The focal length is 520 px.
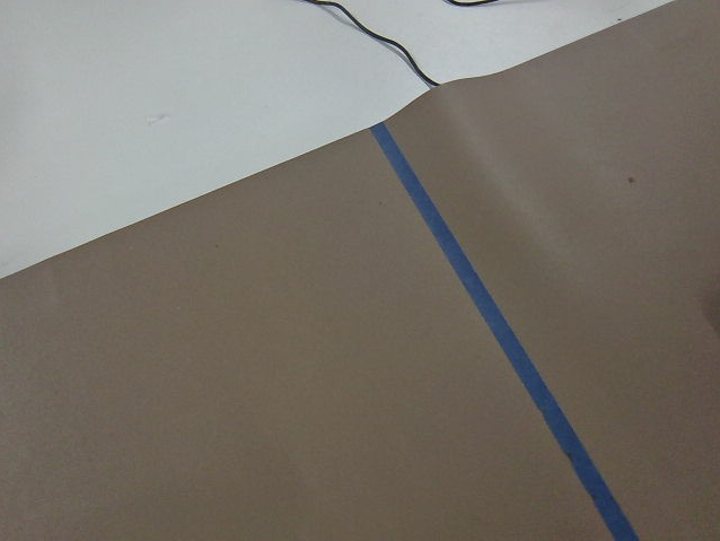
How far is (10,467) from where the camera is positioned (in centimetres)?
28.5

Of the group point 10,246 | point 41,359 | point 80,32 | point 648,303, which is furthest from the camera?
point 80,32

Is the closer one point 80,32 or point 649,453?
point 649,453

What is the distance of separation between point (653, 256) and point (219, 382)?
25.8 cm

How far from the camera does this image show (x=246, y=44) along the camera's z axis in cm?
55.7

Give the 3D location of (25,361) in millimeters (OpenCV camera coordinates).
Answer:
(-200, 55, 312)

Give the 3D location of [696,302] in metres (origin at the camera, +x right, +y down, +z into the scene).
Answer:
(0.185, 0.017, 0.288)

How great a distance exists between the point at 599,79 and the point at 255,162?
29.3 centimetres

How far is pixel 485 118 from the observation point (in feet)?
1.169

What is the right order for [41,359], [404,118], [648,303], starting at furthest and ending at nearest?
[404,118] > [41,359] > [648,303]

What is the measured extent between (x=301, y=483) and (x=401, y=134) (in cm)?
22.7

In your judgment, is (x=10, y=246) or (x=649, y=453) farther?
(x=10, y=246)

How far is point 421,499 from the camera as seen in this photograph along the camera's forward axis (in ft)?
0.849

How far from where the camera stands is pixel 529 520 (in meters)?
0.250

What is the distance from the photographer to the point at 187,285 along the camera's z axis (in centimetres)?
32.4

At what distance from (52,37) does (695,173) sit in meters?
0.646

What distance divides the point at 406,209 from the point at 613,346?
14.2cm

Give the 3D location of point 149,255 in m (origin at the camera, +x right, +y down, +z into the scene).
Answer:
(-0.135, -0.009, 0.336)

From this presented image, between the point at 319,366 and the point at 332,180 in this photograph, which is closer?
the point at 319,366

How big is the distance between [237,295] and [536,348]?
0.575 feet

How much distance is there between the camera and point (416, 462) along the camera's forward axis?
10.50 inches

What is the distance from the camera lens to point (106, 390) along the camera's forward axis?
30.0cm

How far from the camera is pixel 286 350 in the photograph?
0.300 meters
